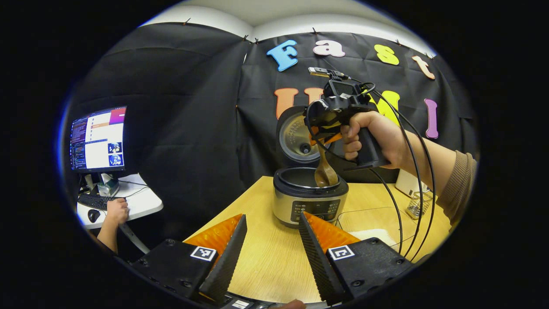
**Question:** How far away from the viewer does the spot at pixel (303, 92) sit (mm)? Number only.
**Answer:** 748

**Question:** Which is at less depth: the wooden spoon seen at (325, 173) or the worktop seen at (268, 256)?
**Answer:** worktop

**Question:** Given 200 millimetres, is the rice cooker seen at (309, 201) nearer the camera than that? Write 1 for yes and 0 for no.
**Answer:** 0

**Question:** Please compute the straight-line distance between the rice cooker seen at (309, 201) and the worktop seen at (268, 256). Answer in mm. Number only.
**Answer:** 175

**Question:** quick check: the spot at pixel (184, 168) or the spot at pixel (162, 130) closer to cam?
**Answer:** spot at pixel (162, 130)

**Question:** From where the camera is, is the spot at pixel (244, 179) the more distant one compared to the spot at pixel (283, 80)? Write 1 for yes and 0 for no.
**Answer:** 1

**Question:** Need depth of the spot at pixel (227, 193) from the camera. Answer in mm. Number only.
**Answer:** 896

